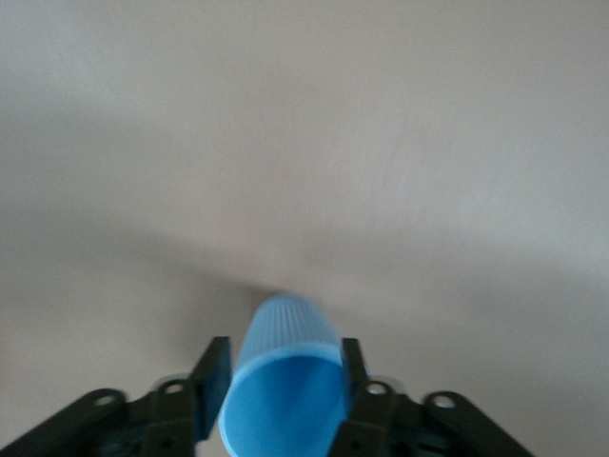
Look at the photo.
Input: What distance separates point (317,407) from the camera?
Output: 22.6 centimeters
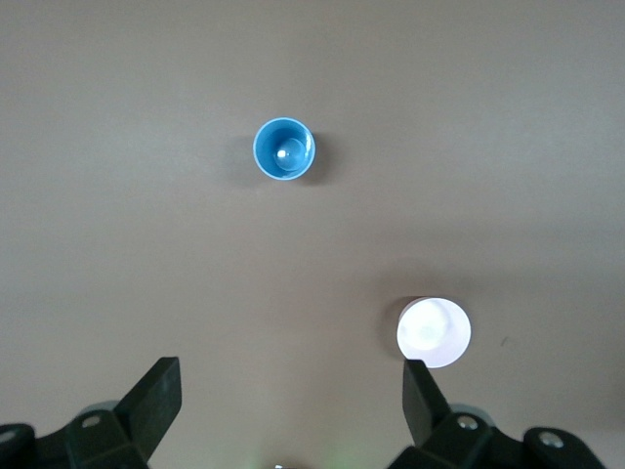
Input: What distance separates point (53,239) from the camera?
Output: 63.4 centimeters
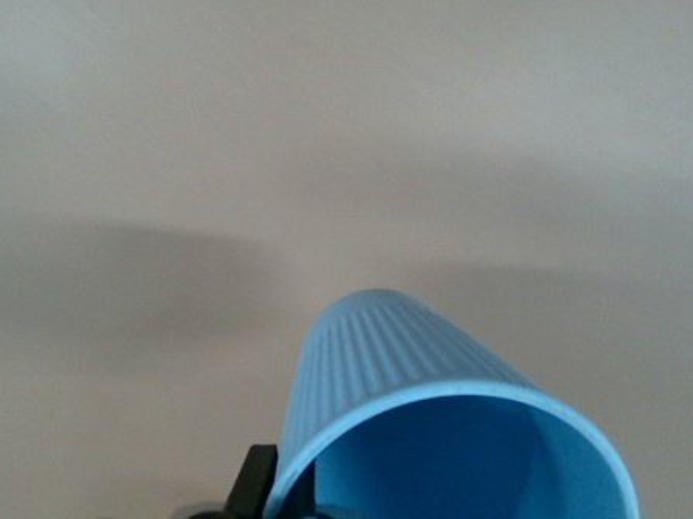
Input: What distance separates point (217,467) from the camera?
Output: 34.6 centimeters
